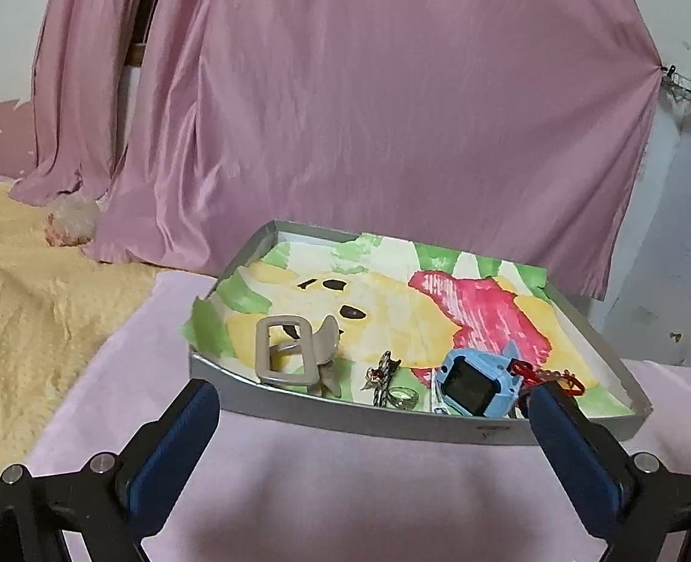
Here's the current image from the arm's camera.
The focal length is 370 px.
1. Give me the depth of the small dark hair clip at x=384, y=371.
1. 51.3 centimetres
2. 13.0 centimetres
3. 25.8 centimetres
3. 25.8 centimetres
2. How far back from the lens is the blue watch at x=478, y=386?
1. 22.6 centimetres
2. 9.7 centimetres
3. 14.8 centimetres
1. 22.6 centimetres
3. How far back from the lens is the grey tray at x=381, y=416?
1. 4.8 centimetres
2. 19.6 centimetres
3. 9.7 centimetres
2. 19.6 centimetres
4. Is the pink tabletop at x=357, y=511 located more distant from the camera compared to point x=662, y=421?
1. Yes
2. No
2. No
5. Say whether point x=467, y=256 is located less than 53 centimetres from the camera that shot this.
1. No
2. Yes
2. Yes
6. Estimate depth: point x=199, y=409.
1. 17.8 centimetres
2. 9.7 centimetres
2. 9.7 centimetres
